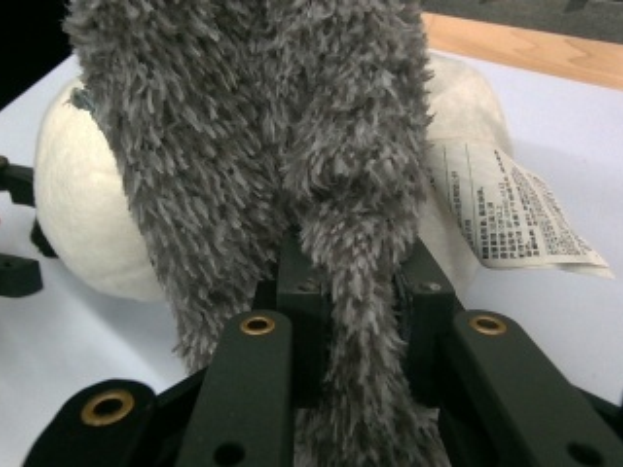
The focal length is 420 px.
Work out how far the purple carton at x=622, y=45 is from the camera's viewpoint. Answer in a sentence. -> I can't see the purple carton here.
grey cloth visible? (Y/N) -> Y.
